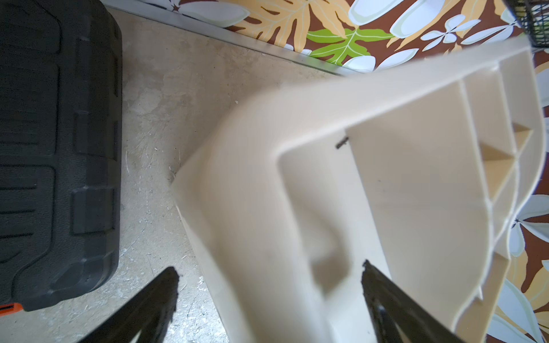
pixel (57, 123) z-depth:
7 inches
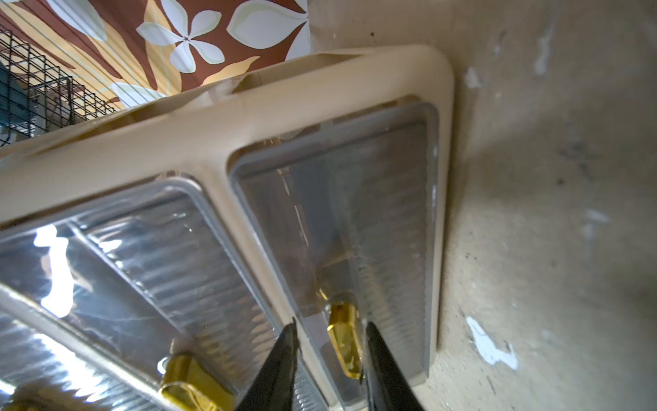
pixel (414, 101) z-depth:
3 inches
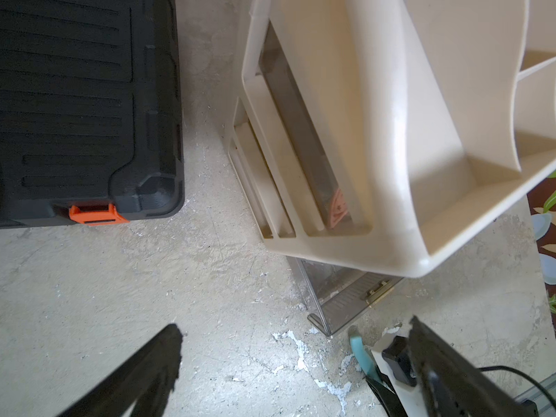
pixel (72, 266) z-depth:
11 inches
